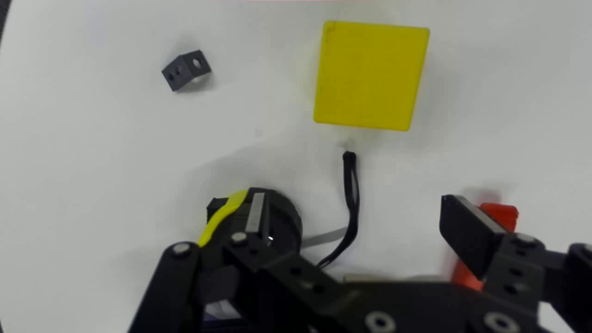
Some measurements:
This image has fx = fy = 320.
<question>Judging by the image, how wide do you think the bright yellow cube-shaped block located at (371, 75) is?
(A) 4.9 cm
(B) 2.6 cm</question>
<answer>A</answer>
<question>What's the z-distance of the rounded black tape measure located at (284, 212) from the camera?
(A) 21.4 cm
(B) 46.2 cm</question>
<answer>A</answer>
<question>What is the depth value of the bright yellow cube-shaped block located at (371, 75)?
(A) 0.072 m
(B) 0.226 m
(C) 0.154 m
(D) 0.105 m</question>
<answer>C</answer>
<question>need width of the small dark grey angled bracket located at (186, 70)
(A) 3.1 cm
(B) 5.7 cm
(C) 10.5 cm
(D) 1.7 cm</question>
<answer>D</answer>
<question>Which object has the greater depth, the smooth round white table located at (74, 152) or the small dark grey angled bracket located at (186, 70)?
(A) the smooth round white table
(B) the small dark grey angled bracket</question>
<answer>A</answer>
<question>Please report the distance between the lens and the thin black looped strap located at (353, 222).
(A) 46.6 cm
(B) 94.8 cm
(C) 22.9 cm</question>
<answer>C</answer>
